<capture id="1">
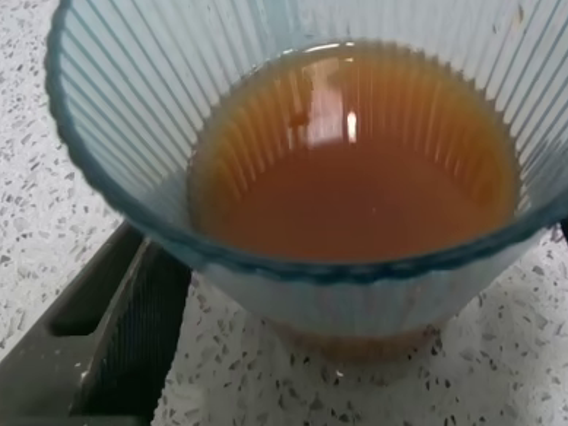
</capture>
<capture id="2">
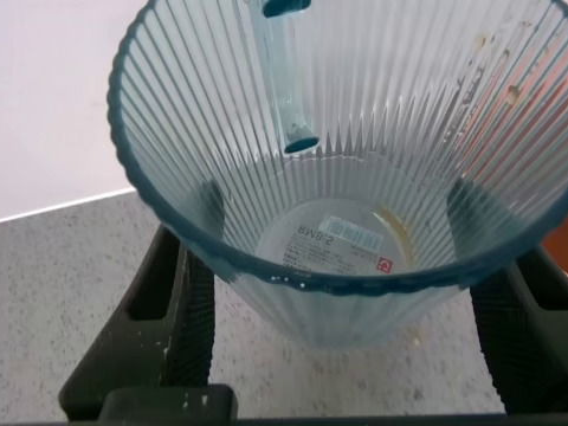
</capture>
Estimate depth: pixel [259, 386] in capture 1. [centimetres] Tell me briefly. Maybe 14.8cm.
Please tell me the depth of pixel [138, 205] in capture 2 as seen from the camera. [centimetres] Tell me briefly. 44.4cm, roughly.
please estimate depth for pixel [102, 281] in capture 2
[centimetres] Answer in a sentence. Its depth is about 42.1cm.
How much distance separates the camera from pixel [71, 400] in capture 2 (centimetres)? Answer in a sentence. Pixel [71, 400] in capture 2 sits about 6.6cm away.
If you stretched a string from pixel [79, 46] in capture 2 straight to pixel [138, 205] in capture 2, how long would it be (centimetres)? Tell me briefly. Close to 19.6cm.
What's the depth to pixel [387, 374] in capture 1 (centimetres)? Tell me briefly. Roughly 14.3cm from the viewpoint.
